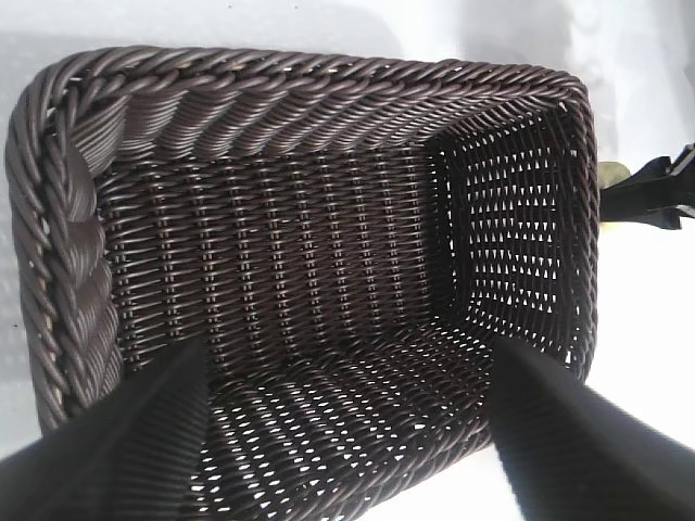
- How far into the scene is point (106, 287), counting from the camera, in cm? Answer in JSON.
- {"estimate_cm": 23.1}
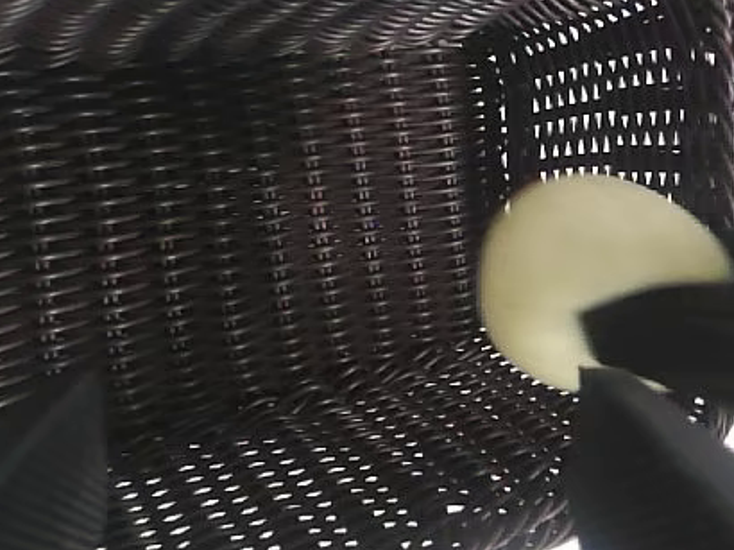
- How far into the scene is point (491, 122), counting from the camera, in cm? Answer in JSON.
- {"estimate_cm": 35.7}
